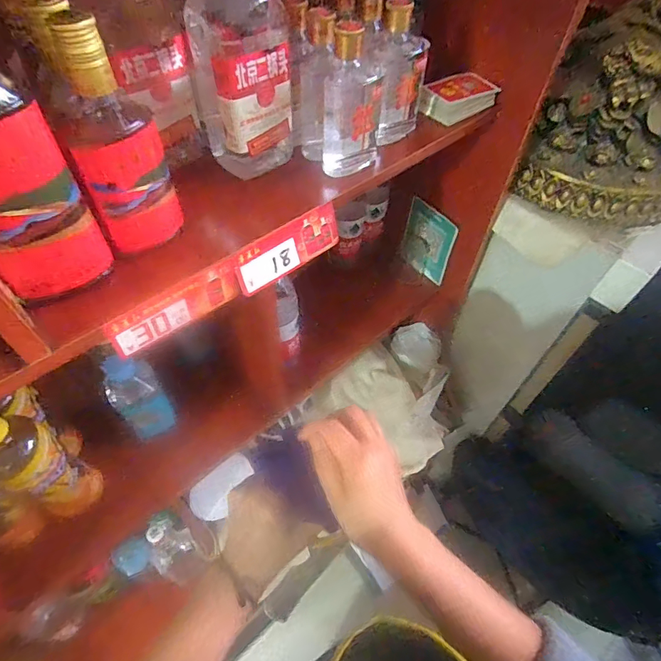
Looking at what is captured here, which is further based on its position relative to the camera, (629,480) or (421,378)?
(629,480)

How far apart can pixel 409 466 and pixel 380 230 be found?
1.561ft

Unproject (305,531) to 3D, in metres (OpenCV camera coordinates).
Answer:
(-0.025, 0.201, 0.429)

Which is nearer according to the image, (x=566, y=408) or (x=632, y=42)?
(x=632, y=42)

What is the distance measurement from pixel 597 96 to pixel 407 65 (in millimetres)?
300

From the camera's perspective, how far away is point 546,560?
1.170 metres

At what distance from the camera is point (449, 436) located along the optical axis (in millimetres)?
1314

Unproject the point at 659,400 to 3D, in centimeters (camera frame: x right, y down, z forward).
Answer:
(83.6, 17.9, 109.2)

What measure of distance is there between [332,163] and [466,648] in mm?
450

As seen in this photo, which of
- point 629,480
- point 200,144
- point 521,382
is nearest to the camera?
point 200,144

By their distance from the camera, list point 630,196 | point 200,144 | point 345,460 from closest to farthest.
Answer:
point 345,460
point 200,144
point 630,196

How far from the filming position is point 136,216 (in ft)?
1.158

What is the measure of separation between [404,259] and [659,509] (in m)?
0.965

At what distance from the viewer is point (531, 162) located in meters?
0.632

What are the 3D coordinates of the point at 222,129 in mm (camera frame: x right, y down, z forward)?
(-101, -187, 401)

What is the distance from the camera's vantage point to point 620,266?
1.944 ft

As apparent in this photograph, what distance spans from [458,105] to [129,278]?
42.6cm

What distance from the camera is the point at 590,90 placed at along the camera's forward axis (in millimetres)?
564

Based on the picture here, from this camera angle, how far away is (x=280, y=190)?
48.1 cm

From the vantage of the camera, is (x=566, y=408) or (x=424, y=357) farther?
(x=566, y=408)

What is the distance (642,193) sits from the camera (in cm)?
59.7

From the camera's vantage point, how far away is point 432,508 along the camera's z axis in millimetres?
1335

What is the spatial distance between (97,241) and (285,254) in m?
0.162
